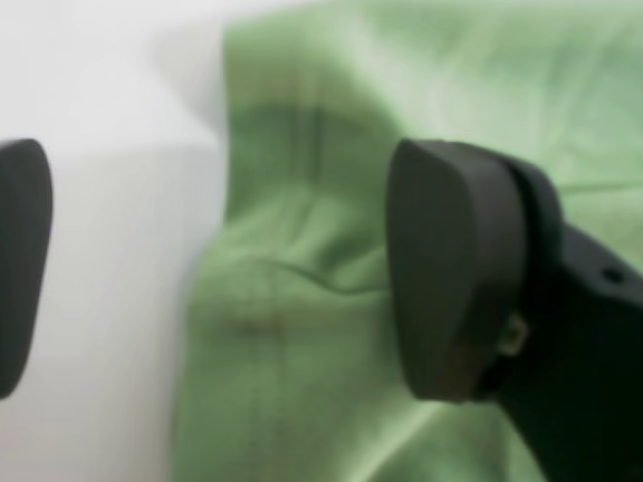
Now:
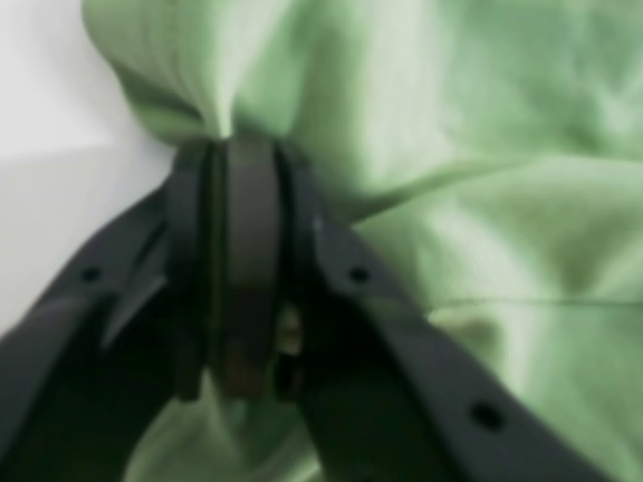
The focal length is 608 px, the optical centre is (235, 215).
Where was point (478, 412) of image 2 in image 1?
on the gripper
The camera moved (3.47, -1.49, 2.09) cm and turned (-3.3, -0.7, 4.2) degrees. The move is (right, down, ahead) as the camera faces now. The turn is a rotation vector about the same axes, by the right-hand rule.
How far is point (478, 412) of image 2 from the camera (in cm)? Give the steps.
Match in image 1: it moves with the camera, so can't triangulate
Depth ≈ 6.4 cm
